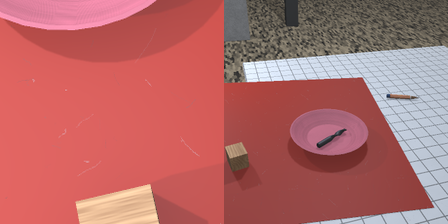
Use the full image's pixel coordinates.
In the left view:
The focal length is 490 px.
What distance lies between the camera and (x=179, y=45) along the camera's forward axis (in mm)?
309

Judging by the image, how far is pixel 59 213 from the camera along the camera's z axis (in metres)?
0.288

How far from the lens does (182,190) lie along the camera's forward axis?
283mm

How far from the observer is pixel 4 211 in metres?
0.292

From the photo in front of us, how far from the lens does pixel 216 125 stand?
0.955 feet

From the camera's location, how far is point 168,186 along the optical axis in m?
0.284

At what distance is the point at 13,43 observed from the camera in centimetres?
32.2

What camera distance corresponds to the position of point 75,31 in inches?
12.58
